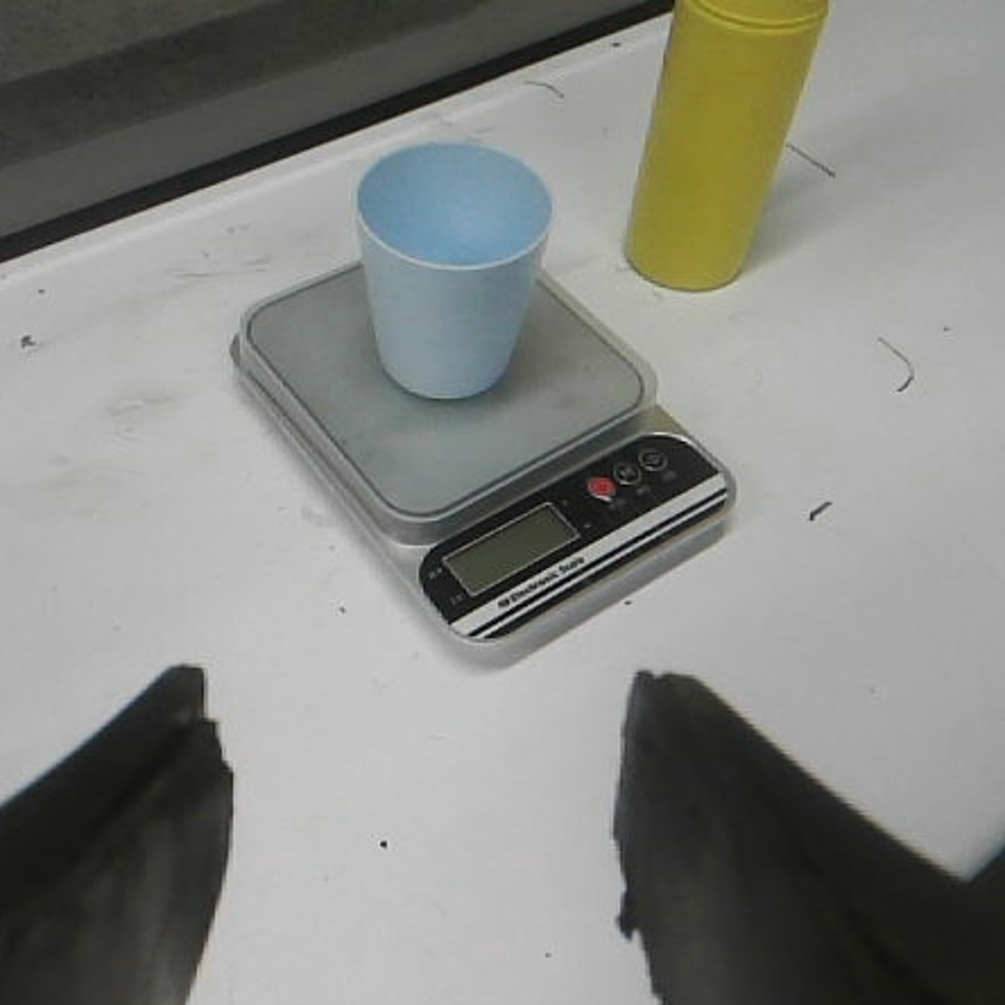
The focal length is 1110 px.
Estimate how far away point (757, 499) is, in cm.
49.1
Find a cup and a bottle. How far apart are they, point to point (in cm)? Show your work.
Cup: at (453, 216), depth ≈ 45.5 cm
Bottle: at (736, 62), depth ≈ 47.5 cm
Gap in the image plane ≈ 13.9 cm
Depth gap = 47.5 - 45.5 = 2.0 cm
Total distance = √(gap in the image plane² + depth gap²) = √(13.9² + 2.0²) = 14.0 cm
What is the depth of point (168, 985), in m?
0.098
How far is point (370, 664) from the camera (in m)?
0.430
